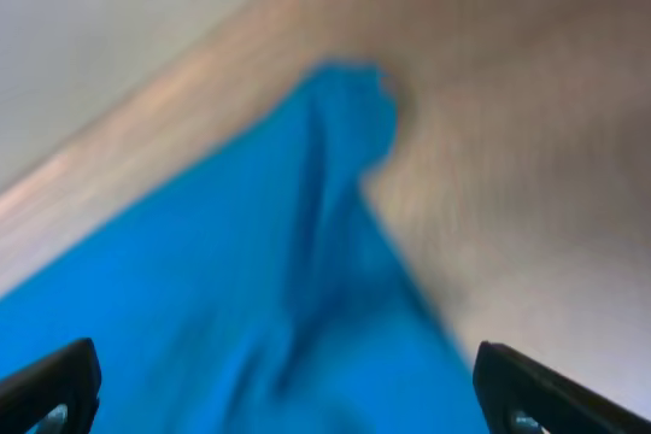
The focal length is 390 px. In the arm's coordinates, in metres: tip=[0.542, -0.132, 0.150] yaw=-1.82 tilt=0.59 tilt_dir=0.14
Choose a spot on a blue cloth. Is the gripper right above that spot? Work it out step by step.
Blue cloth: pixel (239, 294)
Spot straight below the gripper: (357, 298)
Gap right in the image ~ -0.081 m
Gap up in the image ~ 0.000 m
Image right, in the arm's axes = (cos(yaw), sin(yaw)) = (cos(-1.82), sin(-1.82)) = (-0.247, -0.969)
Image up, in the arm's axes = (-sin(yaw), cos(yaw)) = (0.969, -0.247)
Move = gap right * image right + gap up * image up = -0.081 * (-0.247, -0.969) + 0.000 * (0.969, -0.247) = (0.020, 0.078) m
Target = tip + move = (0.542, -0.132) + (0.020, 0.078) = (0.562, -0.054) m
Distance to move = sqrt(0.020**2 + 0.078**2) = 0.081 m
Lined up (within 0.02 m)? 0.081 >= 0.02, so no
